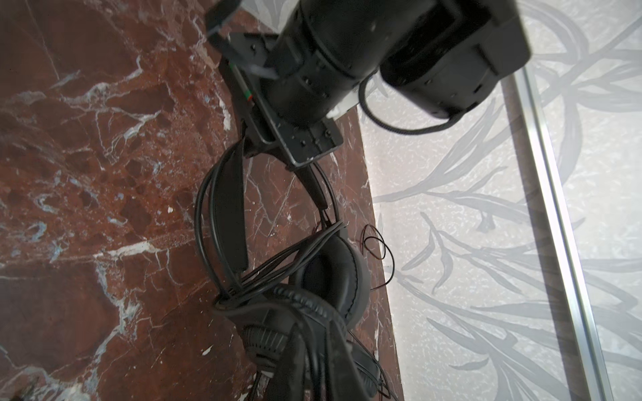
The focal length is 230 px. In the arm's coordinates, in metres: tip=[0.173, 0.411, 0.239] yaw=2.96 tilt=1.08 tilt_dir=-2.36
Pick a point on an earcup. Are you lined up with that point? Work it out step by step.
Earcup: at (337, 284)
Spot straight below the gripper: (150, 306)
Gap right in the picture ≈ 0.111 m
Gap up in the picture ≈ 0.018 m
Picture right, in the arm's axes = (cos(yaw), sin(yaw)) = (cos(2.96), sin(2.96)) = (-0.984, 0.181)
Picture up, in the arm's axes = (-sin(yaw), cos(yaw)) = (-0.181, -0.984)
Move = gap right × picture right + gap up × picture up = 0.111 × (-0.984, 0.181) + 0.018 × (-0.181, -0.984) = (-0.112, 0.002) m
New position = tip + move = (0.173, 0.411) + (-0.112, 0.002) = (0.061, 0.413) m
Length of the move = √((-0.112)² + 0.002²) = 0.112 m
Lined up (within 0.02 m)? 0.112 ≥ 0.02, so no
